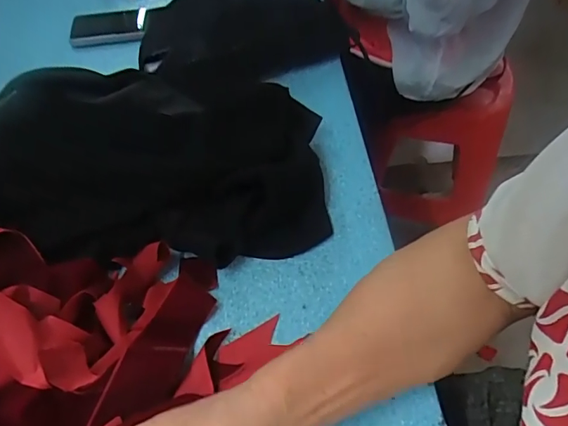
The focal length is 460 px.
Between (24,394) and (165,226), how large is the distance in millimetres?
164

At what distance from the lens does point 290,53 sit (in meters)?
0.673

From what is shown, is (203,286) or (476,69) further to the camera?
(476,69)

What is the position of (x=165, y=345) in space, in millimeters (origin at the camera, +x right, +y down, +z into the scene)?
(-86, 97, 332)

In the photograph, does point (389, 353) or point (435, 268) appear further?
point (435, 268)

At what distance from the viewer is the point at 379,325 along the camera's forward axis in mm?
307

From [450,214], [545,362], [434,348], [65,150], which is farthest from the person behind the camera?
[450,214]

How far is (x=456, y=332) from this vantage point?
0.323m

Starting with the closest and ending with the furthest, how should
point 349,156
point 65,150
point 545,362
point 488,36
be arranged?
point 545,362, point 65,150, point 349,156, point 488,36

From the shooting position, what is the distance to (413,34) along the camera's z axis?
736 millimetres

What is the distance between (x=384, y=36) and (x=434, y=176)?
2.903 ft

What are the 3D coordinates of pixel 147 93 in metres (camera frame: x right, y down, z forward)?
(-0.122, -0.107, 0.407)

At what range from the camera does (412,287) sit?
1.077 ft

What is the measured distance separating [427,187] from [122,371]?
1.478m

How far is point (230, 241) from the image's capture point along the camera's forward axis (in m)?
0.388

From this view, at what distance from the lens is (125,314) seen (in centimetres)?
36.6

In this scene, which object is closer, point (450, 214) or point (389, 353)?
point (389, 353)

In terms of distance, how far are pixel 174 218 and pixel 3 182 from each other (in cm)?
14.7

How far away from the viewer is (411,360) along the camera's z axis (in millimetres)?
312

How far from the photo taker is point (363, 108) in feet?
2.881

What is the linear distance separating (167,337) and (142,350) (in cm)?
2.3

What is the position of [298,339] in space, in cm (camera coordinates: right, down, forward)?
(1.1, 9.8, 36.4)

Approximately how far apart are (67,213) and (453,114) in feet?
2.776
